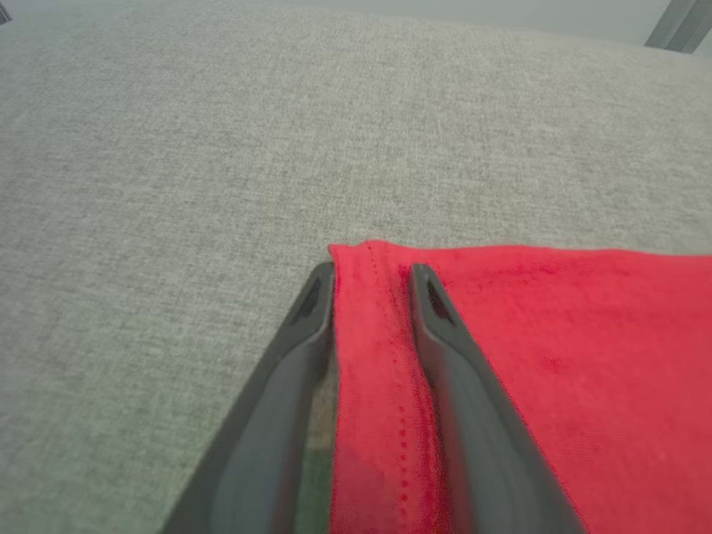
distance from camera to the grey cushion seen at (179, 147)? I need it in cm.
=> 13.4
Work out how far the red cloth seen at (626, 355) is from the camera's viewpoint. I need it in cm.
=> 9.2
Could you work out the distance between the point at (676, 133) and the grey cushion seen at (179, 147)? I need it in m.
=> 0.200
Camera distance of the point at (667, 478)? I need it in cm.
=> 7.8
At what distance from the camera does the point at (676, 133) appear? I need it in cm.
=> 14.3
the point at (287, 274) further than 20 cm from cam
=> no
